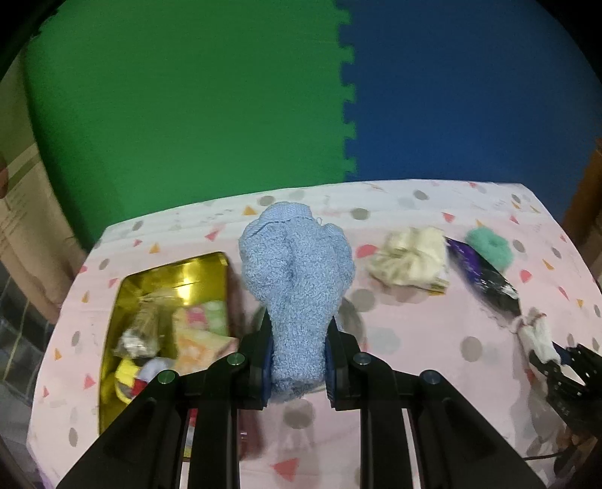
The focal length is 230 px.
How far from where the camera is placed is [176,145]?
36.8 centimetres

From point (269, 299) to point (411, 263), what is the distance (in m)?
0.170

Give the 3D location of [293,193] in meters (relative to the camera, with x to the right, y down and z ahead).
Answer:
(-0.011, -0.116, 0.425)

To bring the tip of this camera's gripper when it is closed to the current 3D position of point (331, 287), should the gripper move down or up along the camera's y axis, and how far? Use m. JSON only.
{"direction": "up", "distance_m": 0.019}

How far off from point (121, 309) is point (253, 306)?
190mm

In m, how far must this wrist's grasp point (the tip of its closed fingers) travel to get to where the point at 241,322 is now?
0.138

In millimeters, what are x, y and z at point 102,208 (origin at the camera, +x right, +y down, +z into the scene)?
(-524, -126, 440)

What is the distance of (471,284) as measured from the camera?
0.250m

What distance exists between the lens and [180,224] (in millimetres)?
407

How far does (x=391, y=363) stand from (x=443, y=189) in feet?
1.226

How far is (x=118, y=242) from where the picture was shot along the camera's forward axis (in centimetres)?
40.3

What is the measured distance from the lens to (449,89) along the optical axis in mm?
283

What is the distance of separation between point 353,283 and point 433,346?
0.124 metres

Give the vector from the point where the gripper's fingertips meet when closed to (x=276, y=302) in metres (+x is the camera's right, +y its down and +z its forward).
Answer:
(-0.011, -0.012, -0.019)

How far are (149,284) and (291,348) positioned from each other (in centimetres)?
28.4

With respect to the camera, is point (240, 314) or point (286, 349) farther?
point (240, 314)

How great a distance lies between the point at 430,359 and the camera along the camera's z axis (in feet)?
0.654

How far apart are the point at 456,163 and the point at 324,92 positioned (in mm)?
319

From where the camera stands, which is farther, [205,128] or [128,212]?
[128,212]

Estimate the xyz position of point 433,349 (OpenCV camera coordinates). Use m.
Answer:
(0.145, 0.102, 0.207)

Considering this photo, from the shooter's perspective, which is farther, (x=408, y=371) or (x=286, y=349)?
(x=408, y=371)

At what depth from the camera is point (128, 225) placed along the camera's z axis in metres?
0.443

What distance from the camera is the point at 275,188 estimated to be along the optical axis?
444 millimetres

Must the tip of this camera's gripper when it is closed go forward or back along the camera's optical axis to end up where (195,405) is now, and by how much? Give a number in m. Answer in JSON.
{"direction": "back", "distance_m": 0.068}

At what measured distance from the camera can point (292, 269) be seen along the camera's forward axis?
0.387 feet

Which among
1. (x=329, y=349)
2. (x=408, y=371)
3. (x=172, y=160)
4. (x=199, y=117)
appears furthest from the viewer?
(x=172, y=160)

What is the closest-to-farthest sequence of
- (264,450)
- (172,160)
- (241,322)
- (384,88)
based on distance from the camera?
(264,450), (241,322), (384,88), (172,160)
